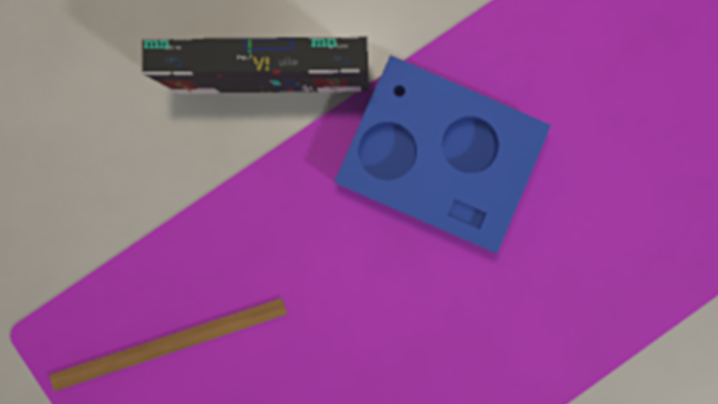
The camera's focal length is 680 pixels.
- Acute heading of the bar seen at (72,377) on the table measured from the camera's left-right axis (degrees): 18
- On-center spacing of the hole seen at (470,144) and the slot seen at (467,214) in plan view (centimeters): 5.1
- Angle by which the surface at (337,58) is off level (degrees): 0
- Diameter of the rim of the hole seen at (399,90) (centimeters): 0.9
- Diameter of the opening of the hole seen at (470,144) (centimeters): 4.2
